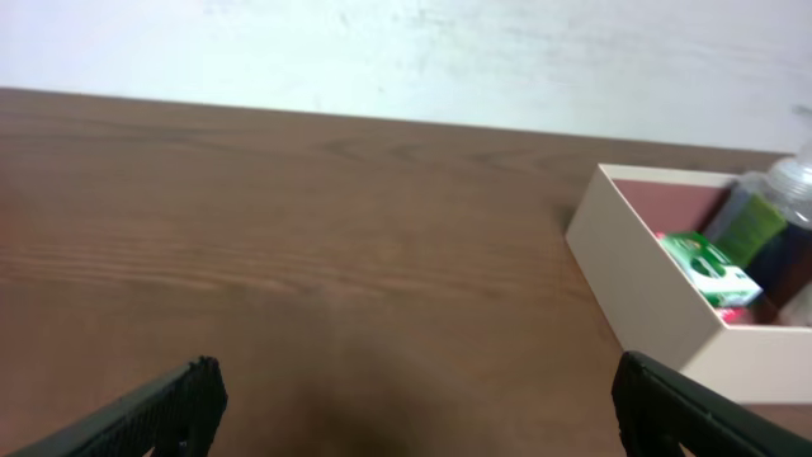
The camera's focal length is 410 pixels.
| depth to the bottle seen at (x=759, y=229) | 36 centimetres |
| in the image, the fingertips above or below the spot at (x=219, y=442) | above |
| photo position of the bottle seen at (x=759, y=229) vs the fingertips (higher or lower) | higher |
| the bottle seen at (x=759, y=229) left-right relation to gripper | right |
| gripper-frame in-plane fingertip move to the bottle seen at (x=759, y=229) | 31 centimetres right / 9 centimetres down |
